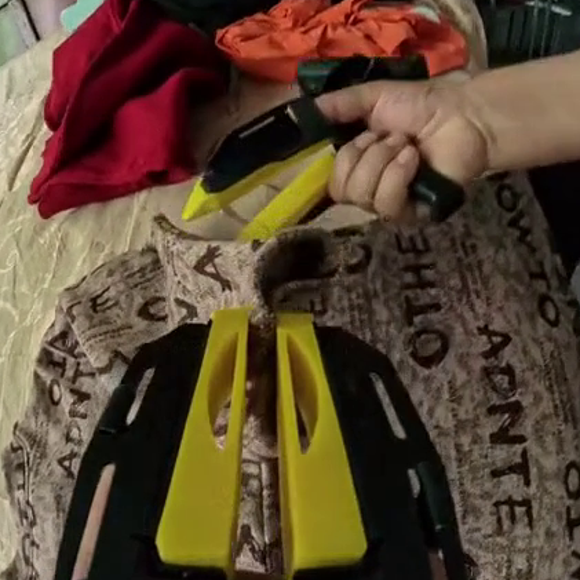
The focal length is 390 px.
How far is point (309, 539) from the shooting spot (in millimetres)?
60

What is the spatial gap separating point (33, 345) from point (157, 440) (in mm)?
526

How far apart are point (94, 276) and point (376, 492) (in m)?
0.47

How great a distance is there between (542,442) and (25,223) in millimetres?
811

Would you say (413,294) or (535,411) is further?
(413,294)

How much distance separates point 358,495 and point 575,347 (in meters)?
0.37

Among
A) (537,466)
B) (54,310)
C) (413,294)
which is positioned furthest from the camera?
(54,310)

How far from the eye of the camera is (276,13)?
0.53 meters

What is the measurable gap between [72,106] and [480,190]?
56.7 cm

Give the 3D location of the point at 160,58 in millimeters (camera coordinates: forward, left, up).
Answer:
(515, 190, 357)

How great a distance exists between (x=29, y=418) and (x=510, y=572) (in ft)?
1.81

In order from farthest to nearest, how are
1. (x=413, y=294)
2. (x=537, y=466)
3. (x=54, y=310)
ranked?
1. (x=54, y=310)
2. (x=413, y=294)
3. (x=537, y=466)

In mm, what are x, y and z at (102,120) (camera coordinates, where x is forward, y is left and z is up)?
(533, 287, 270)

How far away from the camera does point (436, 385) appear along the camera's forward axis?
0.33 meters

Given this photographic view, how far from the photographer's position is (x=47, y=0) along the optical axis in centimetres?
81.4

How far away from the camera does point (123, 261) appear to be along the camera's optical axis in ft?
1.50

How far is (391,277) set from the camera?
15.31 inches

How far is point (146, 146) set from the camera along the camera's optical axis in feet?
1.61

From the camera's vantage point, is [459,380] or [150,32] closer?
[459,380]

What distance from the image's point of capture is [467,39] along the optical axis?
1.964 feet

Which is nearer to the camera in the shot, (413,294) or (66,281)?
(413,294)

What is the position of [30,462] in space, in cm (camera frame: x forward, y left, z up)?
(37.7, 31.6, -20.7)

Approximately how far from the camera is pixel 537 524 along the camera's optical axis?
251 mm
